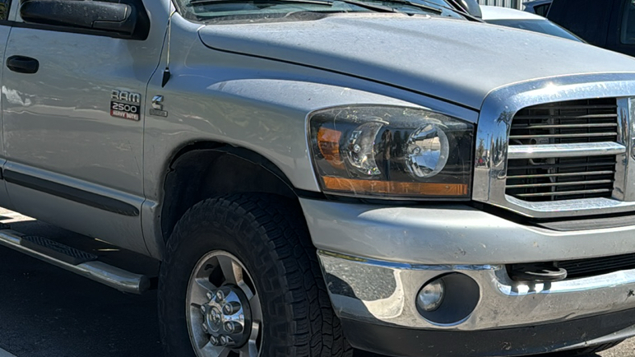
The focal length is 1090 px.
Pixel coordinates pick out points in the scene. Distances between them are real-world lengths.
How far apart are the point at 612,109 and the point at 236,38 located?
4.82 ft

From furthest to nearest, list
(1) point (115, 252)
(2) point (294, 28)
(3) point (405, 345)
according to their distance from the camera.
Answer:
(1) point (115, 252), (2) point (294, 28), (3) point (405, 345)

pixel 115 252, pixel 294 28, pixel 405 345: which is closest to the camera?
pixel 405 345

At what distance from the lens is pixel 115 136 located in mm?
4703

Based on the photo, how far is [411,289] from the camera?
3668 mm

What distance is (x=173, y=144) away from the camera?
440 cm

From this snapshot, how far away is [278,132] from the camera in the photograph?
3.91 metres

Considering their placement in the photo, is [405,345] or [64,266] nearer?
[405,345]

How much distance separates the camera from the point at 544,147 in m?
3.83

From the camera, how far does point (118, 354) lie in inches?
208

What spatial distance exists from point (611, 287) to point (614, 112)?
0.64 meters

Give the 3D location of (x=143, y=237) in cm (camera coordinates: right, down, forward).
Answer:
(-75, 25, 470)

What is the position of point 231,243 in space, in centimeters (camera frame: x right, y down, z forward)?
(-32, 24, 401)

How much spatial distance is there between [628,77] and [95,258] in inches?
97.6

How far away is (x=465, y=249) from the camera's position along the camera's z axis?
366 cm

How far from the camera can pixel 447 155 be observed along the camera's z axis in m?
3.71

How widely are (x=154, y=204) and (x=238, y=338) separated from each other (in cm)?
80

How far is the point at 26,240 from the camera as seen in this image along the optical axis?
5336 mm

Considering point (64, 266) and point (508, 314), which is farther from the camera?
point (64, 266)

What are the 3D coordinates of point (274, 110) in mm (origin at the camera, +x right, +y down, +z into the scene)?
(-157, -246, 3936)

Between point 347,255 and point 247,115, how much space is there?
0.69 m

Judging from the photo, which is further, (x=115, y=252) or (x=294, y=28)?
(x=115, y=252)

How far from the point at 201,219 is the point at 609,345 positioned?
1667 millimetres
